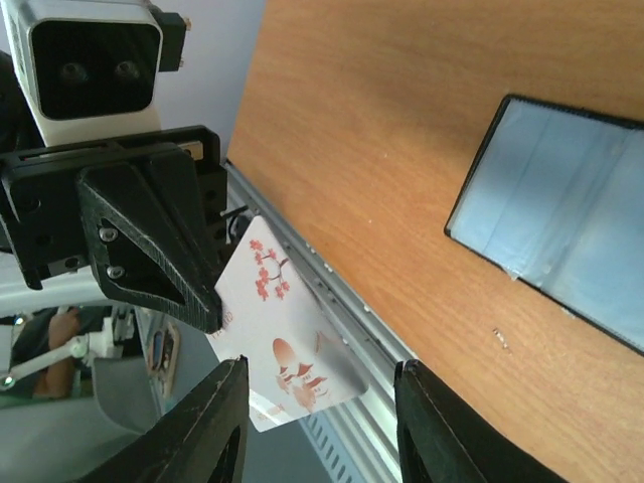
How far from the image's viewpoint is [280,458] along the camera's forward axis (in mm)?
457

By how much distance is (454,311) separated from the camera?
0.285 meters

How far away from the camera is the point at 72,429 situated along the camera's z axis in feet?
9.869

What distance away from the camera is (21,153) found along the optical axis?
160mm

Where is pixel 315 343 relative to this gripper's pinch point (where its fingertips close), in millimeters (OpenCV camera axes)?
(-2, -5, 13)

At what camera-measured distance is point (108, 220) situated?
160 millimetres

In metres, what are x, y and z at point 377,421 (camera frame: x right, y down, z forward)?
(0.050, 0.157, 0.338)

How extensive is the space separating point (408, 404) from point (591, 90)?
0.742ft

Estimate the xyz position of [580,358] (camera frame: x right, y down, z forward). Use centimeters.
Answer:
(14.4, 6.6, 21.7)

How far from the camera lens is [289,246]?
490mm

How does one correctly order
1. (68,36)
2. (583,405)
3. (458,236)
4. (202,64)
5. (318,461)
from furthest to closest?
1. (202,64)
2. (318,461)
3. (458,236)
4. (583,405)
5. (68,36)

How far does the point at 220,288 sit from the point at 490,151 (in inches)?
8.01

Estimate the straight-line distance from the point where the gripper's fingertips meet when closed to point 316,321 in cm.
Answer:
1.6

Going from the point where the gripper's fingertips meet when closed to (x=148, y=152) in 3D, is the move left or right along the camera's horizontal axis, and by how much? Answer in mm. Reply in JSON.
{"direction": "left", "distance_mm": 75}

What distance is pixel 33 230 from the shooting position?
0.162 m

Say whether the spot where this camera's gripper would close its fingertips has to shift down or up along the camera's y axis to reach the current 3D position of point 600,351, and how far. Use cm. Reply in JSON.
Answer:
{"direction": "down", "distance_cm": 2.7}

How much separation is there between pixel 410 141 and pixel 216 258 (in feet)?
0.753

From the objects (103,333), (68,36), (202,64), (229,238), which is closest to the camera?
(68,36)

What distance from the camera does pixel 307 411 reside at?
0.403 ft

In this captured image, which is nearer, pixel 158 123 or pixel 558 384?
pixel 158 123

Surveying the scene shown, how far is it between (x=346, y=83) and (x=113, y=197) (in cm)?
31.3

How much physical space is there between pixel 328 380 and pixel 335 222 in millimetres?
305

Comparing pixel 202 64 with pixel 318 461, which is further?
pixel 202 64

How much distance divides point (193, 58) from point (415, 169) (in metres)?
0.484

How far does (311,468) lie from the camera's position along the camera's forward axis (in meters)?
0.406

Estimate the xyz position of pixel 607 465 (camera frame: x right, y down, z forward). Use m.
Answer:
(0.150, 0.118, 0.204)

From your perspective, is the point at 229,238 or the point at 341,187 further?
the point at 229,238
